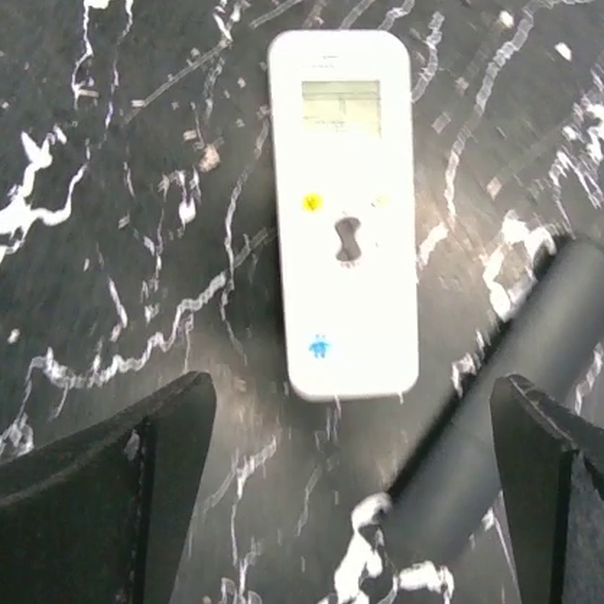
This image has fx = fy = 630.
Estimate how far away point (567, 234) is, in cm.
26.3
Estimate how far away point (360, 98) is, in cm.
22.1
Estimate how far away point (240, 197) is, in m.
0.242
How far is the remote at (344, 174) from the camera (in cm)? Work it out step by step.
Physical span ~ 13.2 cm
Endpoints: (336, 31), (357, 398)
Apparent span = sqrt((357 - 336)**2 + (398 - 31)**2) = 368 px
Depth = focal length * physical span / apparent span = 630 * 13.2 / 368 = 22.6 cm
